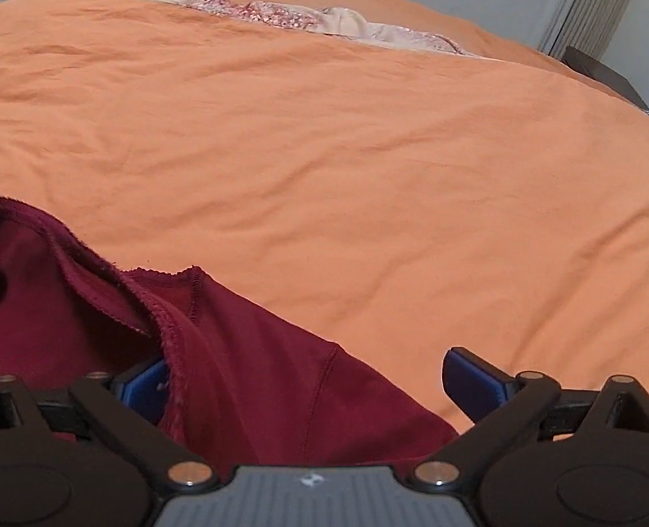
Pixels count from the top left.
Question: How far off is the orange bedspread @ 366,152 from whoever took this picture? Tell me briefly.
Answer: Somewhere near 16.6 in.

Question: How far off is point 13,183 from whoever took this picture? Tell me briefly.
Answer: Somewhere near 12.2 in.

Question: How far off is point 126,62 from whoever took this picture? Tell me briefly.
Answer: Somewhere near 17.2 in.

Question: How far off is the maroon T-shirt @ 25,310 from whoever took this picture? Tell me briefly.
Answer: Somewhere near 8.2 in.

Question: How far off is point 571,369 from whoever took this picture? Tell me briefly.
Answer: Somewhere near 11.4 in.

